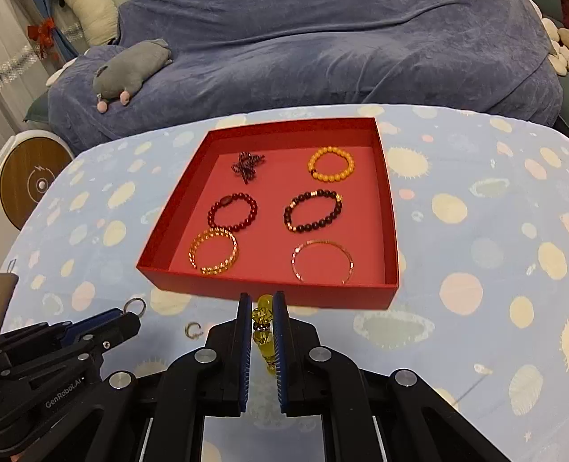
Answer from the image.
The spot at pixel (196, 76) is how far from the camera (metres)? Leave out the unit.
0.882
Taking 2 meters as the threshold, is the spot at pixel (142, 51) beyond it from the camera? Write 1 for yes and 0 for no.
0
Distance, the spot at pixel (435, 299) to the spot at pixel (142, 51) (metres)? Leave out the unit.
1.370
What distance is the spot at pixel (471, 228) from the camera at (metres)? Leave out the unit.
0.263
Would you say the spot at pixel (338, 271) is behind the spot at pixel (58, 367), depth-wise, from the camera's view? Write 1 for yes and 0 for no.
1
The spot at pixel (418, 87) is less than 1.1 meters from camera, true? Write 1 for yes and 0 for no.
1
